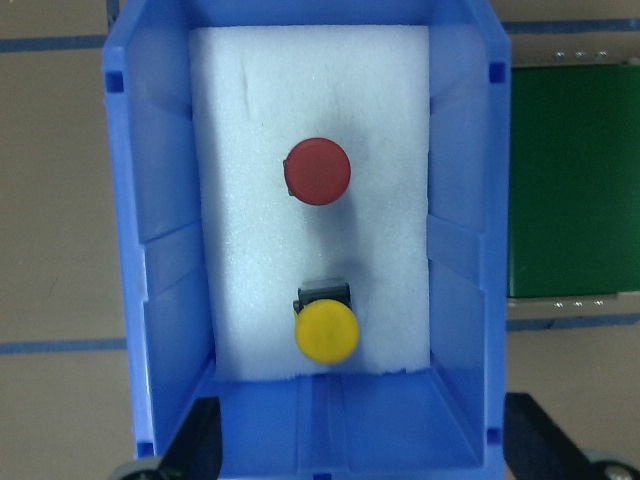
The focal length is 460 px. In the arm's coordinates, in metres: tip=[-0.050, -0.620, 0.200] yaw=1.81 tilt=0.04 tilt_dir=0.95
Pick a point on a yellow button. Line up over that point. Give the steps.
Yellow button: pixel (327, 332)
Spot straight below the gripper: (336, 302)
Offset right in the picture ≈ -0.006 m
Offset up in the picture ≈ -0.018 m
Picture right, in the arm's axes = (cos(yaw), sin(yaw)) = (cos(1.81), sin(1.81)) = (-0.237, 0.972)
Picture up, in the arm's axes = (-sin(yaw), cos(yaw)) = (-0.972, -0.237)
Move = offset right × picture right + offset up × picture up = -0.006 × (-0.237, 0.972) + (-0.018) × (-0.972, -0.237) = (0.019, -0.002) m
New position = tip + move = (-0.050, -0.620) + (0.019, -0.002) = (-0.031, -0.622) m
Length of the move = √(0.019² + (-0.002)²) = 0.019 m
Lined up before moving (within 0.02 m)? 0.019 < 0.02, so yes
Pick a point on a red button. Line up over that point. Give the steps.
Red button: pixel (316, 165)
Spot straight below the gripper: (336, 302)
Offset right in the picture ≈ -0.012 m
Offset up in the picture ≈ 0.086 m
Picture right, in the arm's axes = (cos(yaw), sin(yaw)) = (cos(1.81), sin(1.81)) = (-0.237, 0.972)
Picture up, in the arm's axes = (-sin(yaw), cos(yaw)) = (-0.972, -0.237)
Move = offset right × picture right + offset up × picture up = -0.012 × (-0.237, 0.972) + 0.086 × (-0.972, -0.237) = (-0.081, -0.032) m
New position = tip + move = (-0.050, -0.620) + (-0.081, -0.032) = (-0.131, -0.652) m
Length of the move = √((-0.081)² + (-0.032)²) = 0.087 m
Lined up before moving (within 0.02 m)? 0.087 ≥ 0.02, so no
